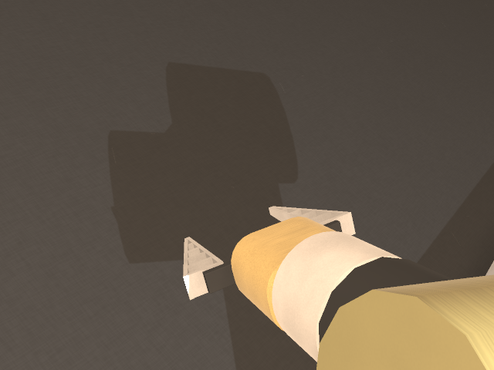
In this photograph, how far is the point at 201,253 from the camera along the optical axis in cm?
40.3

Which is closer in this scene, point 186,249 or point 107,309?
point 186,249

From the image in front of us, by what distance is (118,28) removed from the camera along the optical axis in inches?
32.57

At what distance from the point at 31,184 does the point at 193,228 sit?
0.17 m

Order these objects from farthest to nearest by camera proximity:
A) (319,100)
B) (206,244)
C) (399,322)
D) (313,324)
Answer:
1. (319,100)
2. (206,244)
3. (313,324)
4. (399,322)

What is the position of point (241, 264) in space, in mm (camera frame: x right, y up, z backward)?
(-3, -48, -350)

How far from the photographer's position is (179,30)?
88.8 cm

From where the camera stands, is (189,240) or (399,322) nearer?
(399,322)

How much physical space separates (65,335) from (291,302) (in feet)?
0.89

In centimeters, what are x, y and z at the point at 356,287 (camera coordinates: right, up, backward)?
(4.7, -4.4, -25.1)

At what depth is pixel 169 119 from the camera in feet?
2.41

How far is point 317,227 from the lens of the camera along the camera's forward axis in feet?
1.15

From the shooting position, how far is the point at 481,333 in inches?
6.51

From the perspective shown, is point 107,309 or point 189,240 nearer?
point 189,240

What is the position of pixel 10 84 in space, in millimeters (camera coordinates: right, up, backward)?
(-270, 115, -664)

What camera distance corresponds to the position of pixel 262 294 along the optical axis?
0.32 metres

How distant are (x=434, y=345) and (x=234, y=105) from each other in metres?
0.66

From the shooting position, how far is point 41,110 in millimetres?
655

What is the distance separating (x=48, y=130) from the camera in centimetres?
63.8

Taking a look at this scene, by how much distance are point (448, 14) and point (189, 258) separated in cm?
125.8

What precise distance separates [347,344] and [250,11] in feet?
2.94

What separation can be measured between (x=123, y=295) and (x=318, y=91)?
51.9 centimetres

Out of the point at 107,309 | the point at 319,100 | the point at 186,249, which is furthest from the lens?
the point at 319,100
